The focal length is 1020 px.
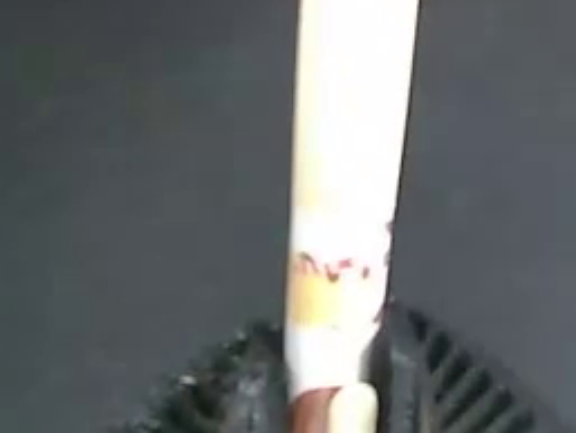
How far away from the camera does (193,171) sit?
19.4 centimetres

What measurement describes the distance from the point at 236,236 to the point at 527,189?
0.242ft

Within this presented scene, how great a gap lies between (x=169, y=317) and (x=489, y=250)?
7.8 cm

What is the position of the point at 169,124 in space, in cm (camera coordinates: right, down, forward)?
(-2.2, -1.7, 18.9)

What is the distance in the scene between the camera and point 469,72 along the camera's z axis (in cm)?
21.6

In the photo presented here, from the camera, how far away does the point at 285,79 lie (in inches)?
7.78

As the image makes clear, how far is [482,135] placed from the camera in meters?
0.222

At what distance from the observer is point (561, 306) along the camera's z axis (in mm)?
248

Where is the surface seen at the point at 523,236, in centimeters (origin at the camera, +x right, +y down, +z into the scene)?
(5.6, 0.5, 23.6)

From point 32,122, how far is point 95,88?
0.47 inches

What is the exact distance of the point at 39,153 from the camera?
0.180 meters

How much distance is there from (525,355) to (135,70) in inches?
4.79

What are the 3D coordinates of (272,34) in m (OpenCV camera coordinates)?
(-0.003, -0.035, 0.194)

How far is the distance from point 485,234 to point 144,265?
8.1 cm

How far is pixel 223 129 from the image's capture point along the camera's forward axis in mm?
195

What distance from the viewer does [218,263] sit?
7.90 inches

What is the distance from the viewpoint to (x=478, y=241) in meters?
0.230
